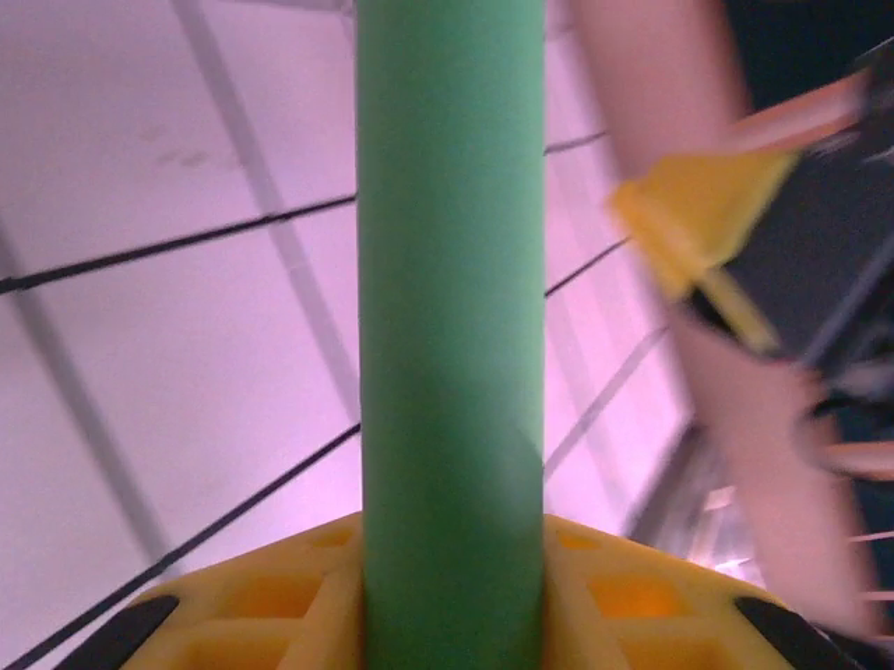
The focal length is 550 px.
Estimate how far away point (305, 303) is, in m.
0.246
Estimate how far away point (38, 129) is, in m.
0.179
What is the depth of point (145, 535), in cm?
18.2
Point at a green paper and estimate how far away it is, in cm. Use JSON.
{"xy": [449, 70], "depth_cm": 6.3}
